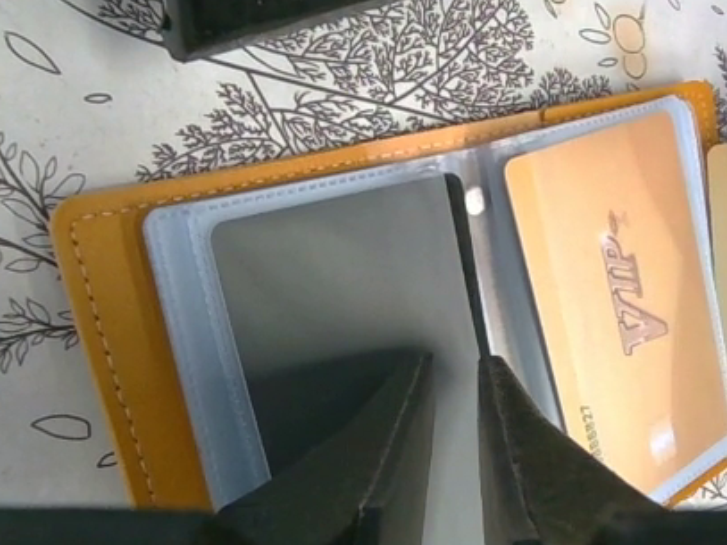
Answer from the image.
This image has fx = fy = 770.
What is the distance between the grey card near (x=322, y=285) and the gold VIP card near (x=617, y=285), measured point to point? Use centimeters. 7.0 cm
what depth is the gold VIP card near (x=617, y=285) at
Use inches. 6.6 in
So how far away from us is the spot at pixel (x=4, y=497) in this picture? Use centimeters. 12.6 cm
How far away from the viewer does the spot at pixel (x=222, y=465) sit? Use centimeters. 13.1 cm
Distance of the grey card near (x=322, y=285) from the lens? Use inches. 5.6 in
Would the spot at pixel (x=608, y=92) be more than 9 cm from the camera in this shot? Yes
